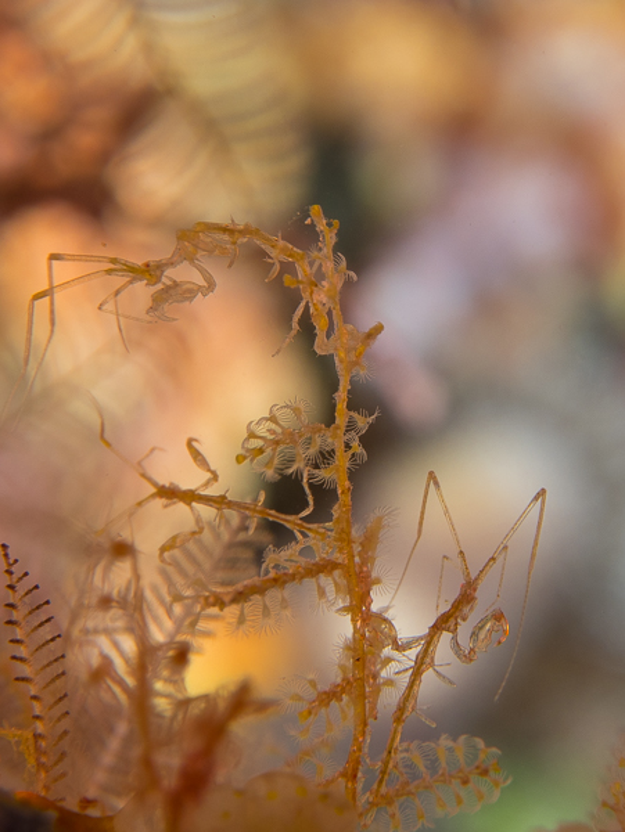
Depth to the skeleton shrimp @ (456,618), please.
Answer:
34 mm.
